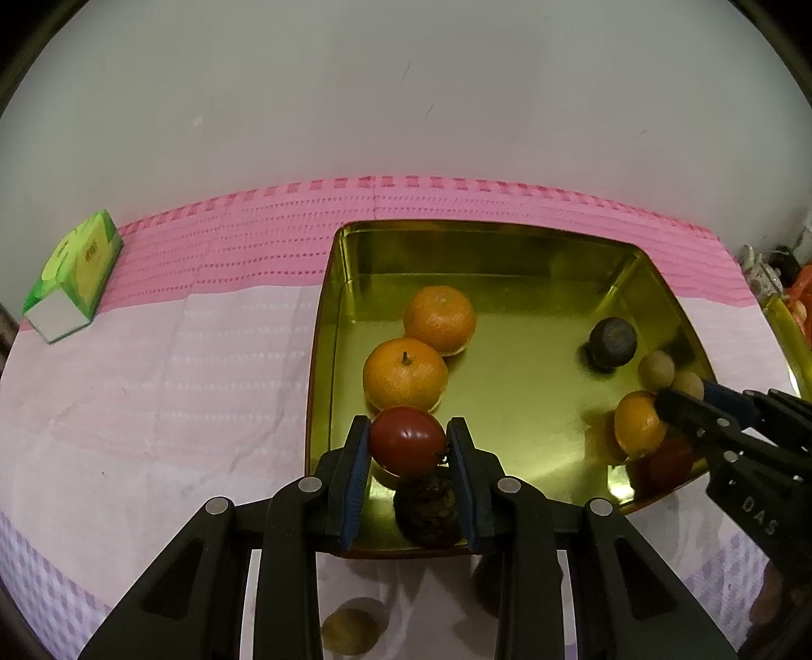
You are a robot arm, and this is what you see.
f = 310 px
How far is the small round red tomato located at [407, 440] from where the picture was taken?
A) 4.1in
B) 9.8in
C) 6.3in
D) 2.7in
A

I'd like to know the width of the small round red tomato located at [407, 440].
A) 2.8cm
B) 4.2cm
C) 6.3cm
A

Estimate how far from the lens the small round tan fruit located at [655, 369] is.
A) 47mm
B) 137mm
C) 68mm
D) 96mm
B

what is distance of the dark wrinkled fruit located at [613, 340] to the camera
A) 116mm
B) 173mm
B

